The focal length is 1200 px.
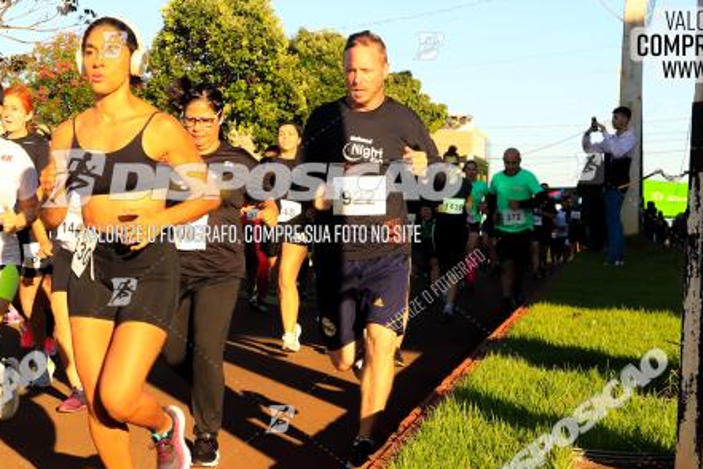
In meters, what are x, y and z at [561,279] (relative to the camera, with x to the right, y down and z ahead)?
(3.18, 0.69, 18.52)

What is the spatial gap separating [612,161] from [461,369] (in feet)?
37.8

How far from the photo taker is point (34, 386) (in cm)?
924

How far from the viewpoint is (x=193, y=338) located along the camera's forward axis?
6.96 meters

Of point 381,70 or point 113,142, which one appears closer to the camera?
point 113,142

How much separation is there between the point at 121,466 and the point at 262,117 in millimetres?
56062

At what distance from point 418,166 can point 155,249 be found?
1.99 metres

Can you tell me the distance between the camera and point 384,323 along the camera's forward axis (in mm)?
6734

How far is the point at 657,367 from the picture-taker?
28.4ft

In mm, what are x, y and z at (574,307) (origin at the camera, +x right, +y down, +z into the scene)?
(2495, 812, 13703)

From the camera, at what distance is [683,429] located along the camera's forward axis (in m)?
5.16

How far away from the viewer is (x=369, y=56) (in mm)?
6667

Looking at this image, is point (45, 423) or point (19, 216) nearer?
point (19, 216)

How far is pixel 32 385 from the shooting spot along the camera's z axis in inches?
365

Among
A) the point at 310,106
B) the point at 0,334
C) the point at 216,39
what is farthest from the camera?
the point at 310,106

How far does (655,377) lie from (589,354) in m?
1.14

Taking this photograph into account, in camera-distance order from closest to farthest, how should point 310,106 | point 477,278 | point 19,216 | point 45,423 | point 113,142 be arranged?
point 113,142
point 19,216
point 45,423
point 477,278
point 310,106

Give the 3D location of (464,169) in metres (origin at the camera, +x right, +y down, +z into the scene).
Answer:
(1.66, -0.95, 17.84)

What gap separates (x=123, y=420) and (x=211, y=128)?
330 cm

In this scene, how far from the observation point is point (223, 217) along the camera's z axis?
22.8ft

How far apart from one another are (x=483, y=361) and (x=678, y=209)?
212 ft

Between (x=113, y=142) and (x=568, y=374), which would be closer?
(x=113, y=142)

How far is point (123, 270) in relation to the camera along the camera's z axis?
5106mm
